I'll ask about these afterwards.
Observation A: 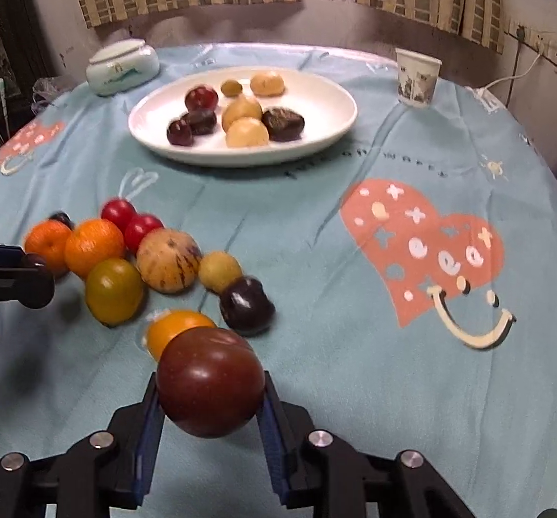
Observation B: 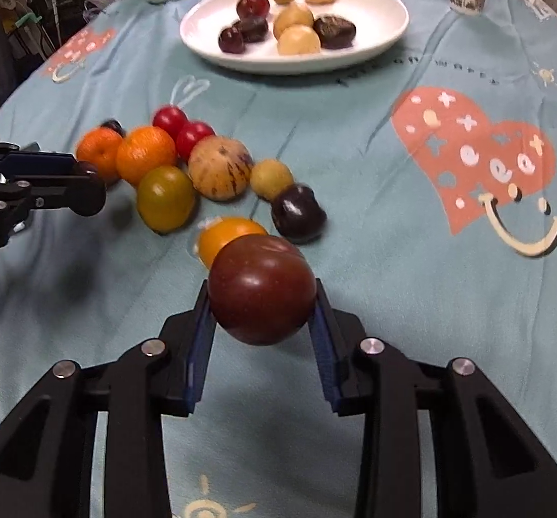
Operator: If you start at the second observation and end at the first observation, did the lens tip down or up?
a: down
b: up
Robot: b: up
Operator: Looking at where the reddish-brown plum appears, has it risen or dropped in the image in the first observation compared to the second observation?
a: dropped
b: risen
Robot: a: dropped
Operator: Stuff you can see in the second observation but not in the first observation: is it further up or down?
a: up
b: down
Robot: b: down
